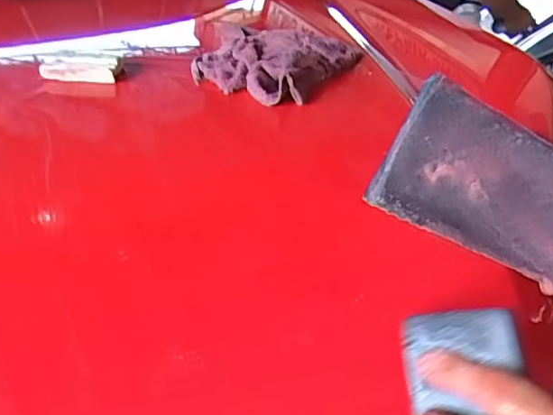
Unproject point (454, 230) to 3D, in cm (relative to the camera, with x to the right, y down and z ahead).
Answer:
(11.2, 1.4, 33.2)

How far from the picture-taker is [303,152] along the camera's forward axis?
0.53 m

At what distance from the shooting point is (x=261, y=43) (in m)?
0.58

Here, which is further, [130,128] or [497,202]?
[130,128]

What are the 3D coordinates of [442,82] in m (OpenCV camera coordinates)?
(0.097, -0.073, 0.313)

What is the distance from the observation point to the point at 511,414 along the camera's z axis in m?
0.26

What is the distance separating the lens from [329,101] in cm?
54.5

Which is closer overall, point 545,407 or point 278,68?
point 545,407

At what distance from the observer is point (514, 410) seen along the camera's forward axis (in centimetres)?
26.1

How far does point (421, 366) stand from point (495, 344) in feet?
0.14

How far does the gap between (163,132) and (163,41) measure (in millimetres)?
1134

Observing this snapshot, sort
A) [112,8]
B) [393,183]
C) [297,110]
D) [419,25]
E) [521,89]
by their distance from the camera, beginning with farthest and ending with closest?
[419,25]
[521,89]
[112,8]
[297,110]
[393,183]

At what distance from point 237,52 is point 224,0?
27.45 inches

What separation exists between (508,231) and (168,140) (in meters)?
0.30

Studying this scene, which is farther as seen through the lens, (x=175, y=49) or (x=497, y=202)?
(x=175, y=49)

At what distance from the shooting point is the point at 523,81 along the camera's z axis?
1.08 m

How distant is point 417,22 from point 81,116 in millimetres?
1034

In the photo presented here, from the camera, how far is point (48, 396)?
0.29 meters

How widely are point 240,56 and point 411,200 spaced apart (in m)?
0.30

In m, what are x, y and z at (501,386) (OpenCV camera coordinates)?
(0.115, 0.092, 0.267)

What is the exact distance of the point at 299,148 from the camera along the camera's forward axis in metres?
0.53

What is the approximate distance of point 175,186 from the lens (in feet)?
1.56

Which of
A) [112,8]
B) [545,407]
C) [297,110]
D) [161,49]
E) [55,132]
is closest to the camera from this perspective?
[545,407]
